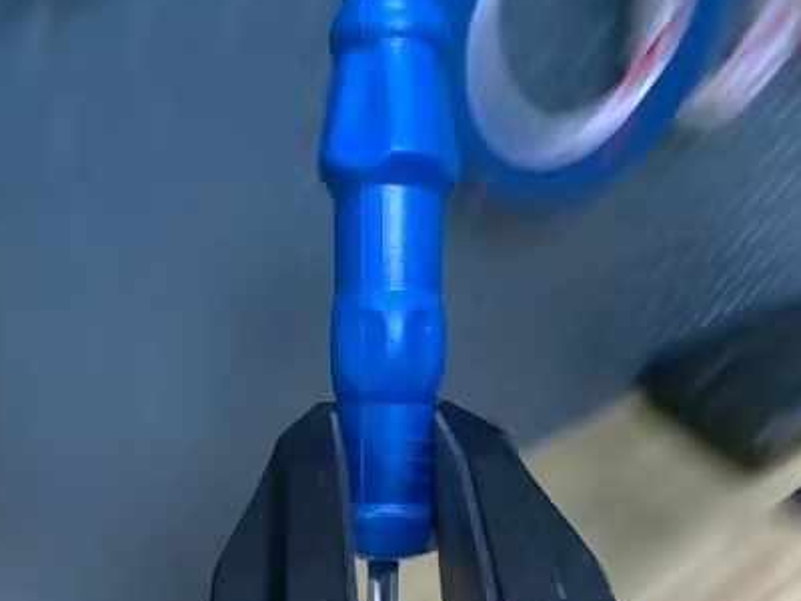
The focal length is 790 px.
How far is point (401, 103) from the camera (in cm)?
11.5
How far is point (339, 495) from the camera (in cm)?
10.0
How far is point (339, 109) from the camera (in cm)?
11.8
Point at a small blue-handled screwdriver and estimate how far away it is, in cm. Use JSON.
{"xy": [391, 227], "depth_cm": 11.7}
